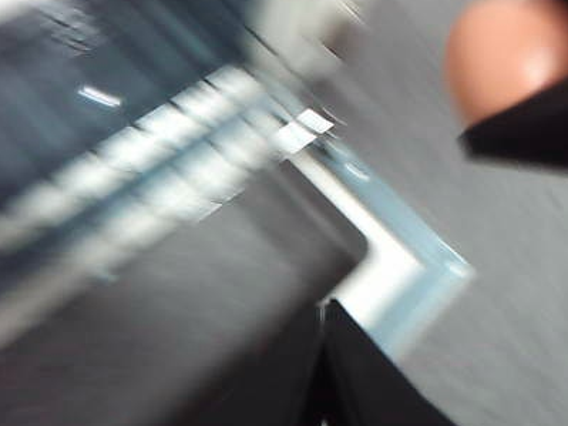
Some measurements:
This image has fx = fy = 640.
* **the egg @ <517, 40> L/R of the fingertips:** right
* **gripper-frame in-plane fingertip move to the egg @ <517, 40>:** right by 4 centimeters / up by 4 centimeters
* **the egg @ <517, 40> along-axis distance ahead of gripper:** 5 centimeters
